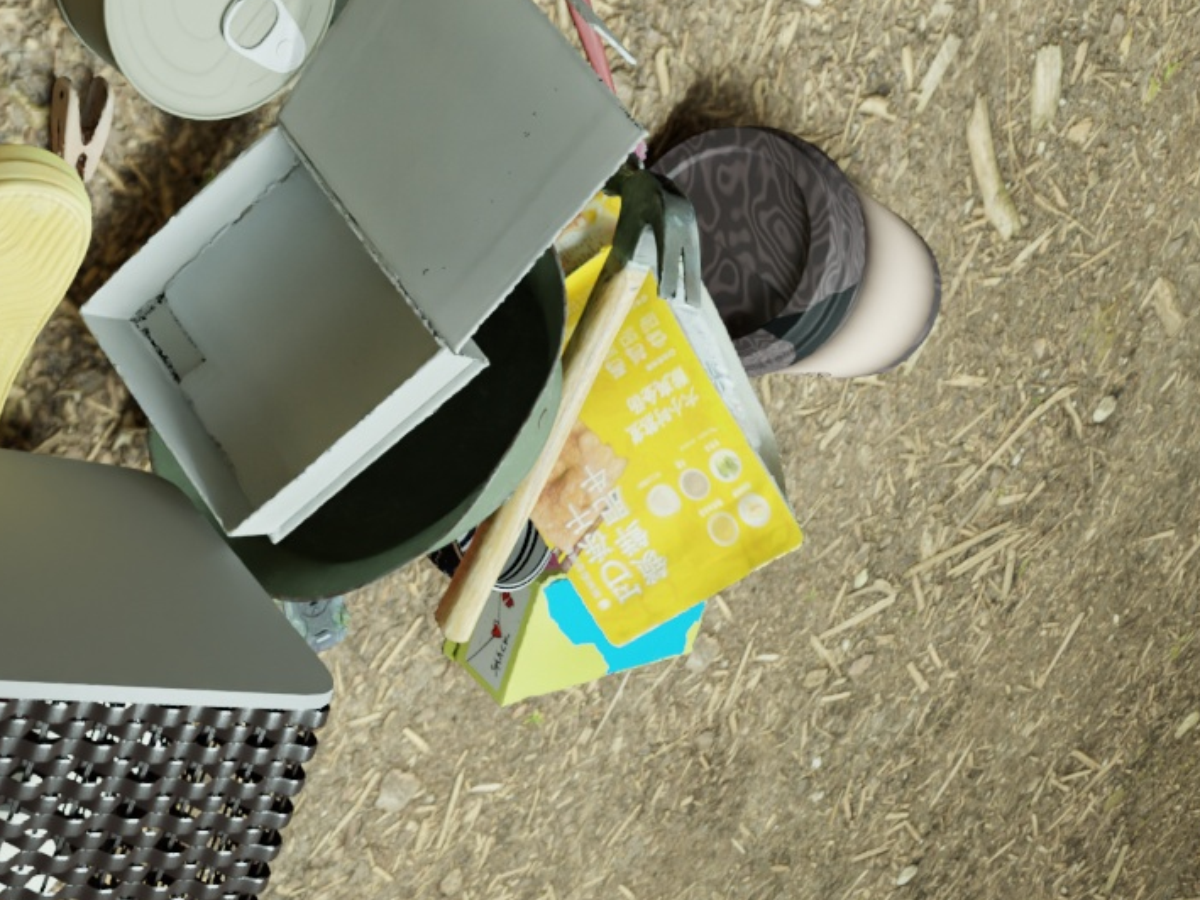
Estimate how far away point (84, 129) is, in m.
0.81
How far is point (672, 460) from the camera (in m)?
0.97
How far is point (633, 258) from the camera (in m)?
0.95
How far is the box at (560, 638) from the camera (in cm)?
124.2
